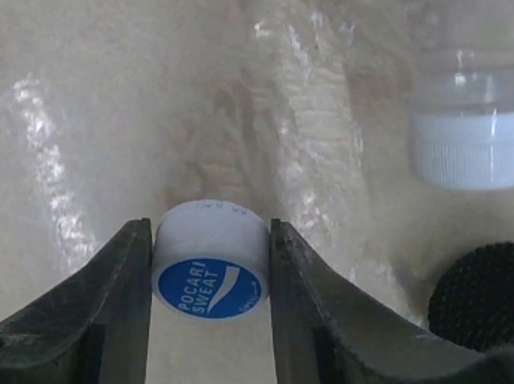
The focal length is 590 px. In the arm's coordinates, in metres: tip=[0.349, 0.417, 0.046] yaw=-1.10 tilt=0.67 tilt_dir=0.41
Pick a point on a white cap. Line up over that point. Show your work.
White cap: at (495, 151)
Going straight down, the gripper lands at: (211, 234)
Error right in the image: about 0.057 m
Error up in the image: about 0.026 m
Image right, in the arm's axes = (cos(yaw), sin(yaw)) = (cos(-1.10), sin(-1.10)) = (0.454, -0.891)
Image up, in the arm's axes = (-sin(yaw), cos(yaw)) = (0.891, 0.454)
Move = error right * image right + error up * image up = 0.057 * (0.454, -0.891) + 0.026 * (0.891, 0.454) = (0.049, -0.039) m
Target = tip + move = (0.349, 0.417) + (0.049, -0.039) = (0.398, 0.378) m
Distance to move = sqrt(0.049^2 + (-0.039)^2) = 0.063 m
Lined up before moving (within 0.02 m)? 0.063 >= 0.02, so no
